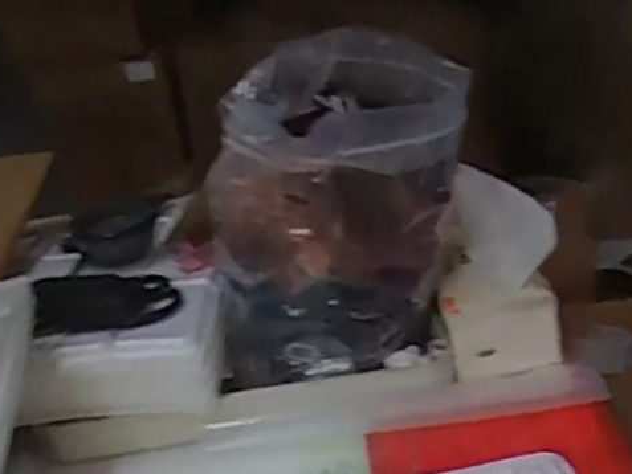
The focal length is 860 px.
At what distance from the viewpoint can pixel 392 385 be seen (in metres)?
0.701

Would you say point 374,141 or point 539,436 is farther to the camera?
point 539,436

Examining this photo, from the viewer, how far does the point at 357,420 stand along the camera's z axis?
0.686 meters

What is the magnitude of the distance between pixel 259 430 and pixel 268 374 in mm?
58

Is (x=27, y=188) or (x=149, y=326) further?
(x=27, y=188)

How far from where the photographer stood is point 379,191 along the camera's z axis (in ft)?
2.056

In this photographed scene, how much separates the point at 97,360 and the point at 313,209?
8.10 inches

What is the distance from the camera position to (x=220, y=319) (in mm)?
745

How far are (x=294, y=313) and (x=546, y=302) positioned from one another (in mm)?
209

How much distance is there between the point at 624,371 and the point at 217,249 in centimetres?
85.3

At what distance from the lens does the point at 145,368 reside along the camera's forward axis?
2.157 ft

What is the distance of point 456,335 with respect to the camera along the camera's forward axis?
2.397 ft

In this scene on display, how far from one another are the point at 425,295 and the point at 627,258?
1.045m

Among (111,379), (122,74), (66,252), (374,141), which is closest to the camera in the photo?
(374,141)

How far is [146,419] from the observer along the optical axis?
0.674 m

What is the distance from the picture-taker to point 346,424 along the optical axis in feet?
2.242

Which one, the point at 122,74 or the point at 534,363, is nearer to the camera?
the point at 534,363

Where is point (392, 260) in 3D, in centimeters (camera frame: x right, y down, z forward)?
(5.9, 1.8, 65.7)

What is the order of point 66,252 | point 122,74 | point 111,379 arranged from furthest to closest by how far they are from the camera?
point 122,74 > point 66,252 > point 111,379

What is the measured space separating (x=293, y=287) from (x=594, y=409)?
249 millimetres

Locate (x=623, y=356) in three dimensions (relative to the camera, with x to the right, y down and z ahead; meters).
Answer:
(0.480, 0.187, 1.350)

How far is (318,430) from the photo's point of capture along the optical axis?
0.679 m

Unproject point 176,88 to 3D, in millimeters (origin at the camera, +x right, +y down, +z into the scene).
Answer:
(-313, -336, 1923)
